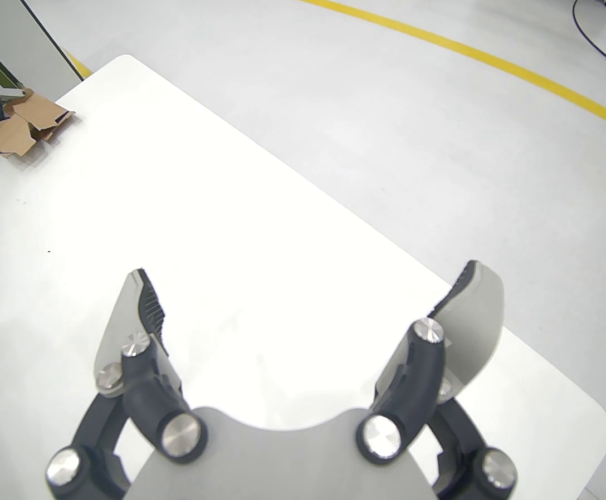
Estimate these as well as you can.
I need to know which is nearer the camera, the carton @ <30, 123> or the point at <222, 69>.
The carton @ <30, 123>.
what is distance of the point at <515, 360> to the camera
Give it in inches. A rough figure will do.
10 inches.
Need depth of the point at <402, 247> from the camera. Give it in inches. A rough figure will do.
38 inches.
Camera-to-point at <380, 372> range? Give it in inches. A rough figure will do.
10 inches.
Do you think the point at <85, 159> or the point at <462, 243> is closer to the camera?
The point at <85, 159>.
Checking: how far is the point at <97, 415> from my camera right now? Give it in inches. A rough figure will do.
3 inches.
